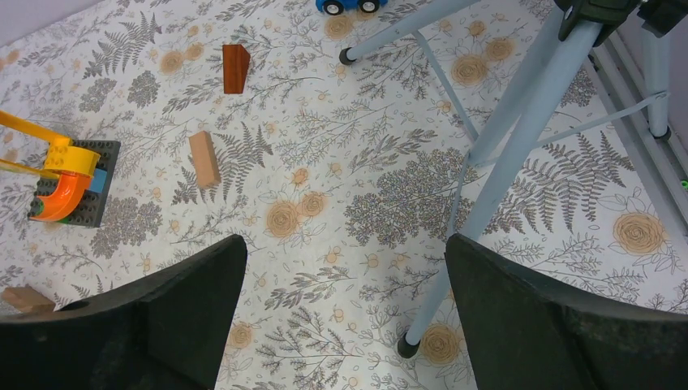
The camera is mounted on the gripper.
depth of the spot at pixel (36, 165): 549 millimetres
depth of the spot at pixel (457, 127): 394 millimetres
depth of the spot at pixel (192, 227): 450 millimetres
